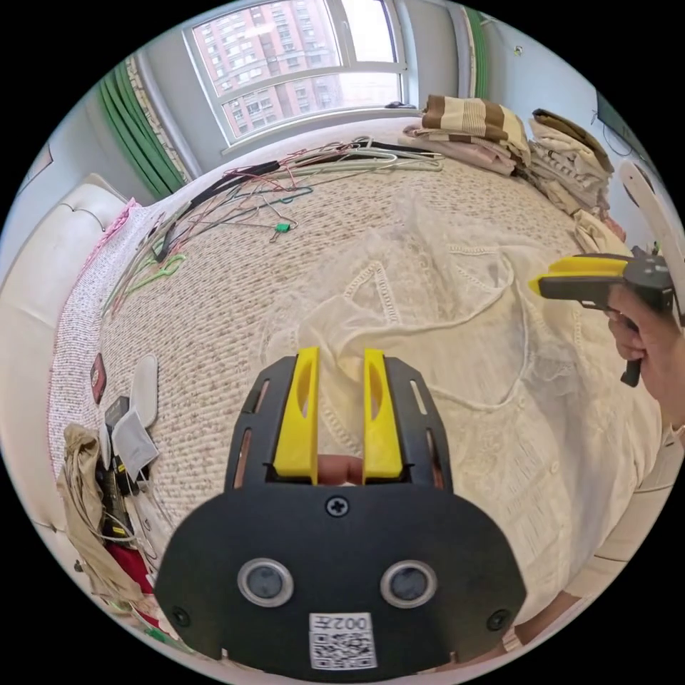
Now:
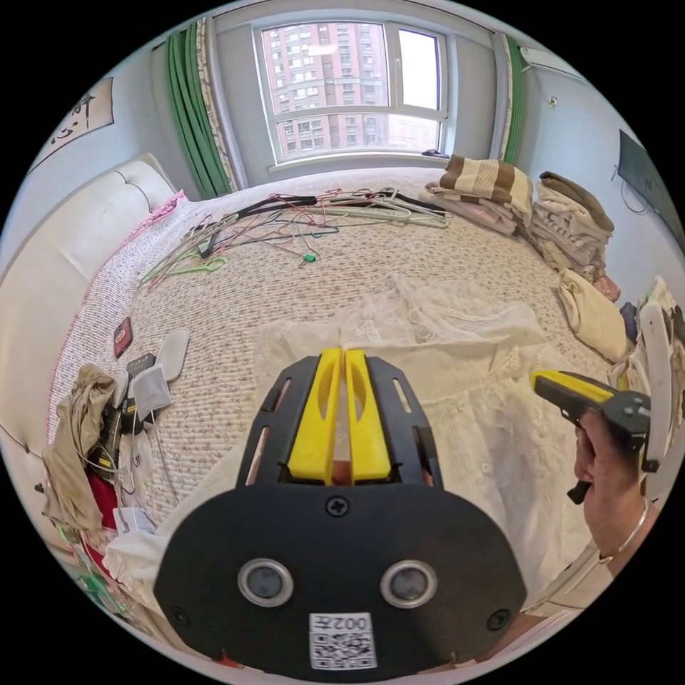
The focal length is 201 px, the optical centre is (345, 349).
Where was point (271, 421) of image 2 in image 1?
on the gripper
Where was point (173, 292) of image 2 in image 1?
[134, 312]
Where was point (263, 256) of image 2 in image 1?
[225, 239]
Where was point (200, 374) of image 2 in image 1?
[178, 412]
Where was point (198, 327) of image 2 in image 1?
[164, 349]
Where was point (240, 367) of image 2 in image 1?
[221, 395]
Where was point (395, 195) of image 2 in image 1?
[371, 143]
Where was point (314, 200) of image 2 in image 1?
[276, 165]
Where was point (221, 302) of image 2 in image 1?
[184, 310]
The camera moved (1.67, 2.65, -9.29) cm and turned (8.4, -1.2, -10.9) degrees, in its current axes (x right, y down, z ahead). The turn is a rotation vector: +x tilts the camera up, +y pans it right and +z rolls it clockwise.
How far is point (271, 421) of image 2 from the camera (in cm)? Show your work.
Match in image 1: it moves with the camera, so can't triangulate
Estimated depth ≈ 7.5 cm
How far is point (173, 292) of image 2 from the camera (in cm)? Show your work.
Match in image 1: (134, 312)
Lens distortion: too large to triangulate
Estimated depth ≈ 41.8 cm
